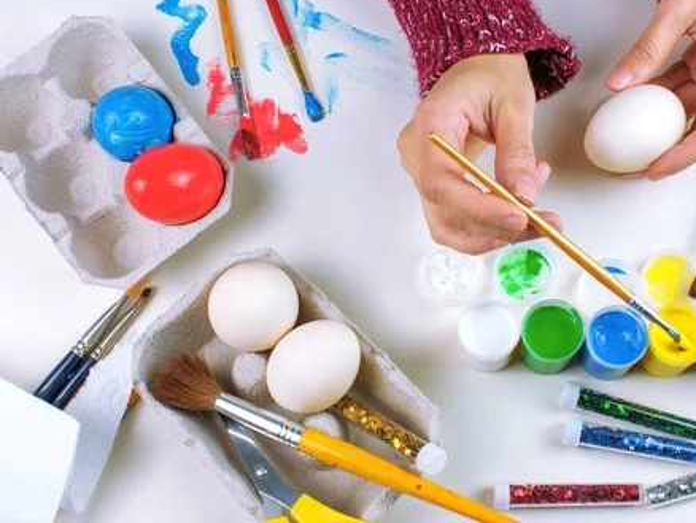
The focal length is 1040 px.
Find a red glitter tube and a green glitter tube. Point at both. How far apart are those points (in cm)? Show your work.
Red glitter tube: at (564, 495), depth ≈ 58.7 cm
Green glitter tube: at (630, 412), depth ≈ 60.9 cm
Gap in the image plane ≈ 5.9 cm
Depth gap = 60.9 - 58.7 = 2.2 cm
Total distance = sqrt(gap in the image plane^2 + depth gap^2) = sqrt(5.9^2 + 2.2^2) = 6.3 cm
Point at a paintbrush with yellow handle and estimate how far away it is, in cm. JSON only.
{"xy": [561, 242], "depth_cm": 54.2}
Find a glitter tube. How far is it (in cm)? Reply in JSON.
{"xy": [634, 442], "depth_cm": 60.2}
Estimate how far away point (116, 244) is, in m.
0.660
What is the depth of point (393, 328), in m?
0.636
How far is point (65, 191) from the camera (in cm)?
66.8
